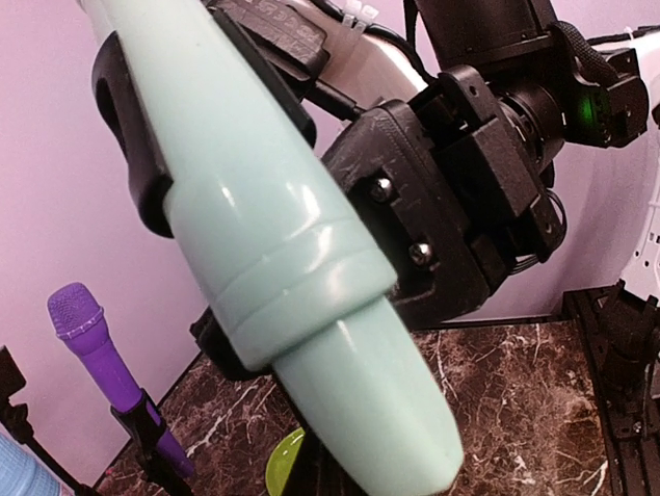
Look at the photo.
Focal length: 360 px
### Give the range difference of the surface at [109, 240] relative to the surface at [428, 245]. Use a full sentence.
The distance from the camera to the surface at [109, 240] minus the distance to the surface at [428, 245] comes out to 458 mm.

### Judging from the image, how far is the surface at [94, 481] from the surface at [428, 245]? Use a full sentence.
Measured in 3D, the distance from the surface at [94, 481] to the surface at [428, 245] is 670 mm.

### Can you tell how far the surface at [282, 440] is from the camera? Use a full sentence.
The surface at [282, 440] has a depth from the camera of 452 mm.

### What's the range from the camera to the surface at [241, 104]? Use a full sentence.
Relative to the camera, the surface at [241, 104] sits at a depth of 58 mm.

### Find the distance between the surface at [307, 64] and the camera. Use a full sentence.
The scene depth at the surface at [307, 64] is 109 mm.

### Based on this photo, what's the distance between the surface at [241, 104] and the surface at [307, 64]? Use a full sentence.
The real-world distance between the surface at [241, 104] and the surface at [307, 64] is approximately 63 mm.

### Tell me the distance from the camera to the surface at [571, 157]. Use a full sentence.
From the viewpoint of this photo, the surface at [571, 157] is 446 mm away.

